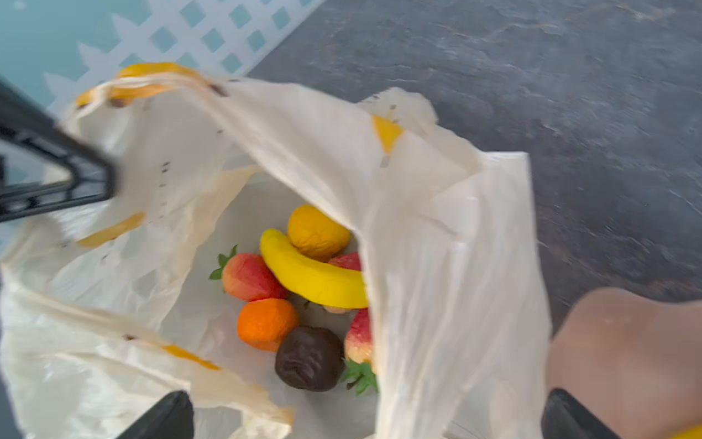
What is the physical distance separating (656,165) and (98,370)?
433 mm

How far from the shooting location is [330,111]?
0.556ft

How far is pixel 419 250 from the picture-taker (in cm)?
17.6

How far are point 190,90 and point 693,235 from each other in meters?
0.384

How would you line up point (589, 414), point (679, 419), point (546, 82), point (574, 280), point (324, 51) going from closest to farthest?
point (589, 414)
point (679, 419)
point (574, 280)
point (546, 82)
point (324, 51)

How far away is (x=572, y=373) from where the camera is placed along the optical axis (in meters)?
0.280

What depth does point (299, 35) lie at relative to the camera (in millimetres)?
607

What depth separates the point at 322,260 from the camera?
0.386 m

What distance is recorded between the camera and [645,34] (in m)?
0.380

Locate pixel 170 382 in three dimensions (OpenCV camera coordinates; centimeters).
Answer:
(-7.5, 6.4, 16.2)

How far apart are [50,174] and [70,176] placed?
1.4 cm

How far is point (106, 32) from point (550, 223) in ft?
2.086

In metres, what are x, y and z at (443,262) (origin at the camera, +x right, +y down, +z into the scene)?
(0.044, 0.019, 0.175)

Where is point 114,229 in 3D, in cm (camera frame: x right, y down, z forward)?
(-11.3, 0.4, 18.4)

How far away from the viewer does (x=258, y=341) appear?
36.5 centimetres

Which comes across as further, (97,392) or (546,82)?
(546,82)

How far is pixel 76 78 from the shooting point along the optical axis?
1.843ft

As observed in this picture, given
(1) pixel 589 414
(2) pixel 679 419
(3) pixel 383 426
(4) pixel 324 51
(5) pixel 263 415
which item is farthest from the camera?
(4) pixel 324 51

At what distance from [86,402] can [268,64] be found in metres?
0.541

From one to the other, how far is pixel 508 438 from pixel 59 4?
67.2 centimetres

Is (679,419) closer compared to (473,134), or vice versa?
(679,419)

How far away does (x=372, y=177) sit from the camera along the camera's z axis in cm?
17.0

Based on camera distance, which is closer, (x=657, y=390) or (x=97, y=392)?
(x=97, y=392)
